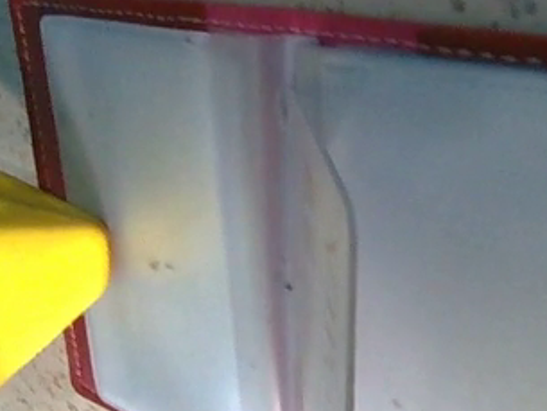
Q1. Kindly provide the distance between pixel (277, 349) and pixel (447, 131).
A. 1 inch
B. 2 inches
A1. B.

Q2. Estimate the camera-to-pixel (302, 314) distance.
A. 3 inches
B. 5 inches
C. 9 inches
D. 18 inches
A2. B.

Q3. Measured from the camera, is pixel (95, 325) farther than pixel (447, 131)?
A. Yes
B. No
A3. A.

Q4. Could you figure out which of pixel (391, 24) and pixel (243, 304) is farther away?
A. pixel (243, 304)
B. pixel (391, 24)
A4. A.

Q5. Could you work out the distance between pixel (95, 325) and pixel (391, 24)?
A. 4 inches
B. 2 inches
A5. A.

